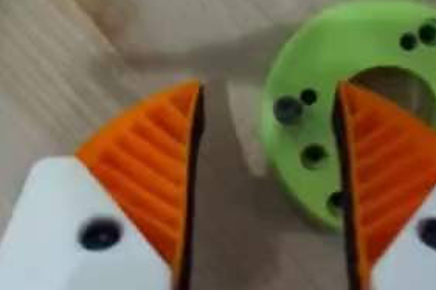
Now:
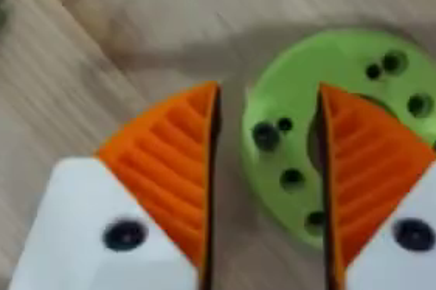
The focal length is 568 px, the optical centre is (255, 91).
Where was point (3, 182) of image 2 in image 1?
out of view
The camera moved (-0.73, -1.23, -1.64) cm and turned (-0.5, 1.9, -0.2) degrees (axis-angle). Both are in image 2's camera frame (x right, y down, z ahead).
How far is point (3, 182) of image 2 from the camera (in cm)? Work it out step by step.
Match in image 1: out of view, so can't triangulate
Depth by eye ≈ 24.5 cm
